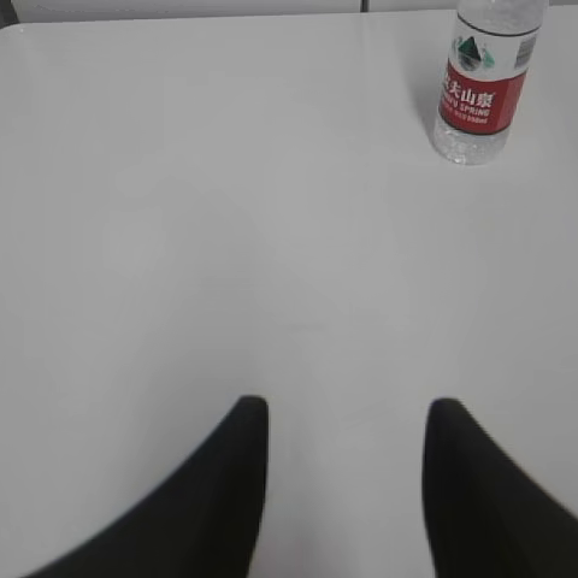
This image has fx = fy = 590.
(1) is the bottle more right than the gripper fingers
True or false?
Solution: True
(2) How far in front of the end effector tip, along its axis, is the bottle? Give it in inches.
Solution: About 13.4 inches
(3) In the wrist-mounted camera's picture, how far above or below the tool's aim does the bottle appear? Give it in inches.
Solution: Up by 2.9 inches
